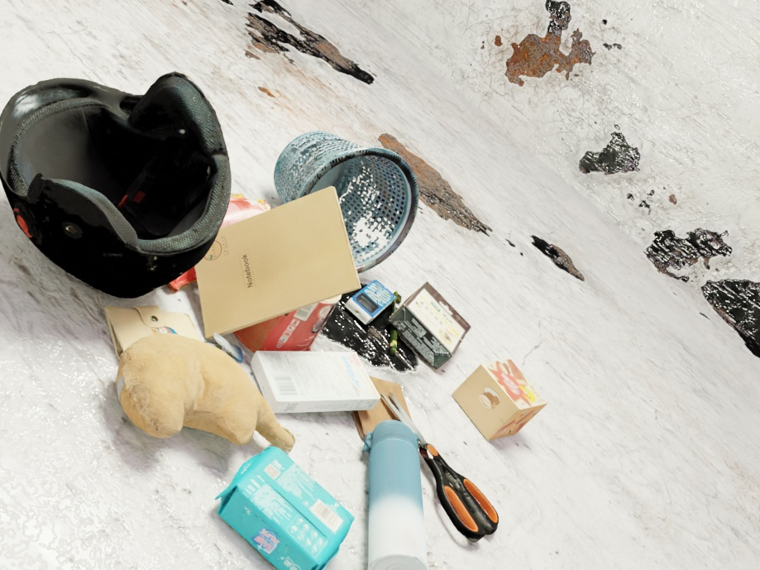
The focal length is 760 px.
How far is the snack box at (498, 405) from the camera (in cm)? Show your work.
Endpoints: (474, 369), (521, 428)
Actual size ≈ 11.6 cm
Size in the image = sqrt((521 - 474)^2 + (428 - 369)^2) = 75 px
Distance from the camera = focal length * actual size / size in the image = 760 * 11.6 / 75 = 117.5 cm
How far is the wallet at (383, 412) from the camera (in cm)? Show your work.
Endpoints: (353, 415), (402, 388)
Actual size ≈ 7.7 cm
Size in the image = sqrt((402 - 353)^2 + (415 - 388)^2) = 56 px
Distance from the camera = focal length * actual size / size in the image = 760 * 7.7 / 56 = 104.5 cm
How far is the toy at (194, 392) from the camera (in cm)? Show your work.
Endpoints: (124, 413), (290, 432)
Actual size ≈ 18.4 cm
Size in the image = sqrt((290 - 124)^2 + (432 - 413)^2) = 167 px
Distance from the camera = focal length * actual size / size in the image = 760 * 18.4 / 167 = 83.7 cm
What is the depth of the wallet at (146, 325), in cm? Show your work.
Endpoints: (110, 334), (192, 321)
Actual size ≈ 9.9 cm
Size in the image = sqrt((192 - 110)^2 + (334 - 321)^2) = 83 px
Distance from the camera = focal length * actual size / size in the image = 760 * 9.9 / 83 = 90.7 cm
